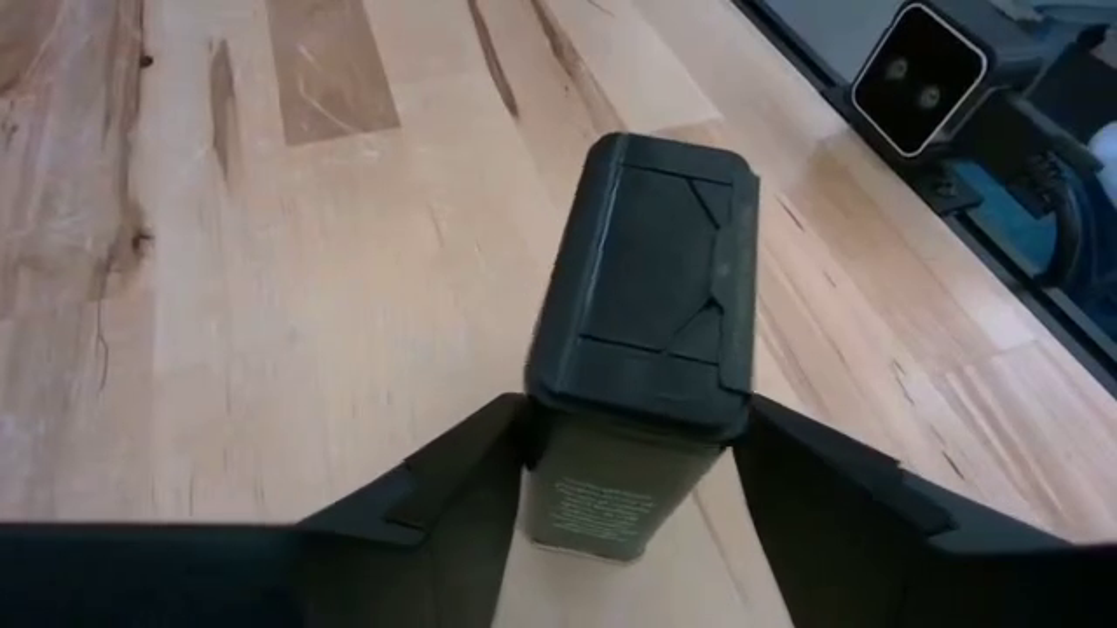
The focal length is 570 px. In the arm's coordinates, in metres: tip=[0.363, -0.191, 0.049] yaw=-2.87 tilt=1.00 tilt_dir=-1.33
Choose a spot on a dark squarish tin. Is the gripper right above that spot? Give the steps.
Dark squarish tin: pixel (650, 286)
Going straight down, the gripper lands at: (615, 419)
Offset right in the picture ≈ 0.001 m
Offset up in the picture ≈ 0.003 m
Picture right, in the arm's axes = (cos(yaw), sin(yaw)) = (cos(-2.87), sin(-2.87)) = (-0.963, -0.268)
Picture up, in the arm's axes = (-sin(yaw), cos(yaw)) = (0.268, -0.963)
Move = offset right × picture right + offset up × picture up = 0.001 × (-0.963, -0.268) + 0.003 × (0.268, -0.963) = (0.000, -0.003) m
Target = tip + move = (0.363, -0.191) + (0.000, -0.003) = (0.363, -0.194) m
Length of the move = √(0.000² + (-0.003)²) = 0.003 m
Lined up (within 0.02 m)? 0.003 < 0.02, so yes
